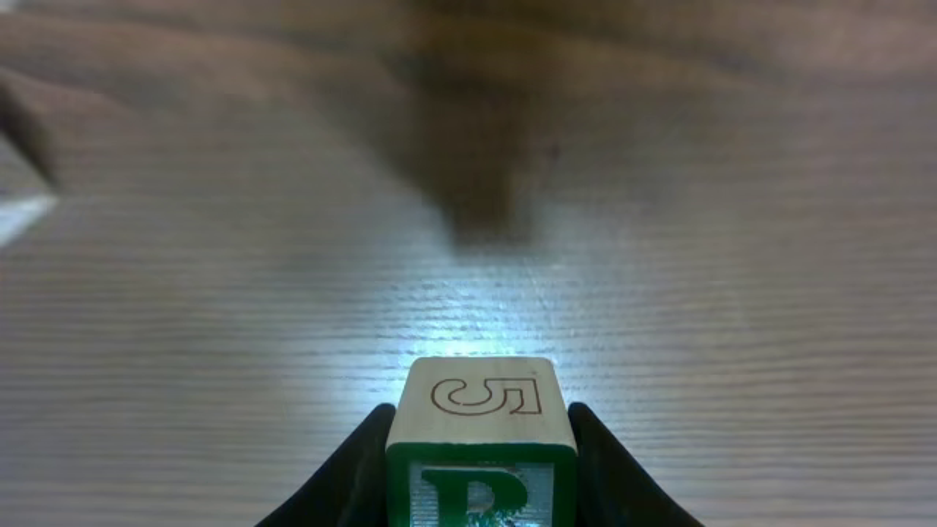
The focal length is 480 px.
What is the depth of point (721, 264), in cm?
15.1
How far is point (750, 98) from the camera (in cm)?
13.5
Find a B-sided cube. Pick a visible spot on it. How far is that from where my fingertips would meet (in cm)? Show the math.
Where the fingertips would meet: pixel (467, 432), depth ≈ 9.5 cm
B-sided cube: pixel (479, 441), depth ≈ 7.2 cm
Ahead = object depth - fingertip depth = 7.2 - 9.5 = -2.3 cm
Right of the fingertips ≈ 0.2 cm
Down from the fingertips ≈ -0.7 cm
Distance = √(ahead² + right² + down²) = √((-2.3)² + 0.2² + (-0.7)²) = 2.4 cm
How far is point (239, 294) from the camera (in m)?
0.155
